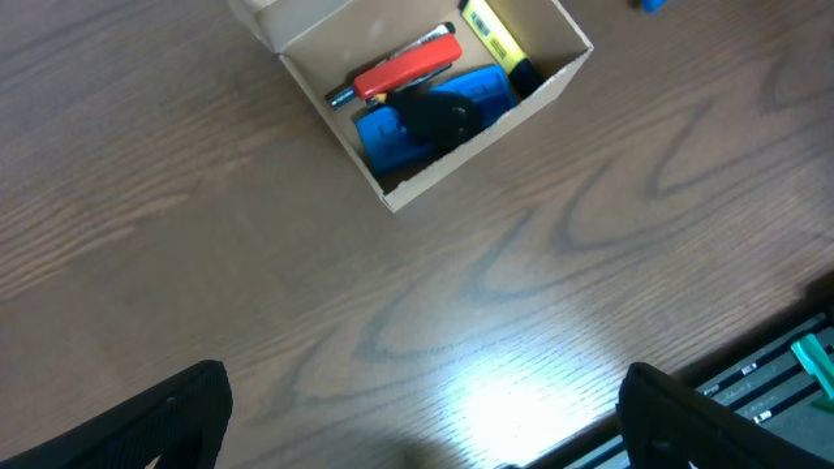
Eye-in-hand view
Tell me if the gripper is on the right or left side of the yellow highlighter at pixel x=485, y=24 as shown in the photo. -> left
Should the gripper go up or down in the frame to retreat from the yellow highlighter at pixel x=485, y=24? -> down
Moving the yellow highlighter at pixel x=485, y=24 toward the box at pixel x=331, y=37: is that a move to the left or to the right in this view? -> left
